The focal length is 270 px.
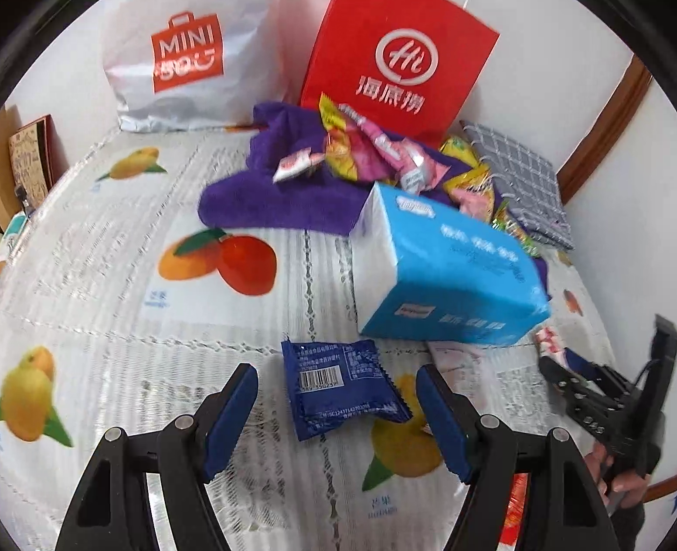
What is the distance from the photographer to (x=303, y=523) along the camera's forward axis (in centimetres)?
8.4

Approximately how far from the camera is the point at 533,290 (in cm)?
16.2

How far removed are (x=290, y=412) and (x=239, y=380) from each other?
0.140 ft

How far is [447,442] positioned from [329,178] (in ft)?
0.797

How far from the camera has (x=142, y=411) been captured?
9.4 centimetres

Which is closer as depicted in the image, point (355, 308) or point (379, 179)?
point (355, 308)

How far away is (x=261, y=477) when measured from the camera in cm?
9.5

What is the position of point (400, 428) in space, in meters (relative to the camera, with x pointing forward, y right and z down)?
(0.130, 0.035, 0.085)

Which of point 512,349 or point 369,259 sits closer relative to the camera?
point 369,259

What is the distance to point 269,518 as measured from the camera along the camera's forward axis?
8.2cm

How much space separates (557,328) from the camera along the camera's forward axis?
9.77 inches

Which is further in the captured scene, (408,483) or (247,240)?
(247,240)

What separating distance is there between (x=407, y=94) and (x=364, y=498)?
419 millimetres

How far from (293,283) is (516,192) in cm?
42.5

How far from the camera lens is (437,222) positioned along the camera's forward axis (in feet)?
0.530

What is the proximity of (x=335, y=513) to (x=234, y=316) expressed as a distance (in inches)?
4.74

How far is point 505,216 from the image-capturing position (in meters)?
0.251

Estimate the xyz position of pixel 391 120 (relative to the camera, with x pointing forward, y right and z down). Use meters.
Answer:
(0.332, 0.075, -0.223)

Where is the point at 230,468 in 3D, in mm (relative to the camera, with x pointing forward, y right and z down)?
(93, -50, 88)

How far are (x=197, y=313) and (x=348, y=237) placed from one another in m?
0.130

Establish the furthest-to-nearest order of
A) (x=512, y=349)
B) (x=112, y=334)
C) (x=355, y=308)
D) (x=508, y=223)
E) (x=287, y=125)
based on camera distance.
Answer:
1. (x=287, y=125)
2. (x=508, y=223)
3. (x=512, y=349)
4. (x=355, y=308)
5. (x=112, y=334)

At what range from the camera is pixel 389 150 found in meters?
0.209

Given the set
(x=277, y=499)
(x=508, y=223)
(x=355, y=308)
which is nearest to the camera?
(x=277, y=499)
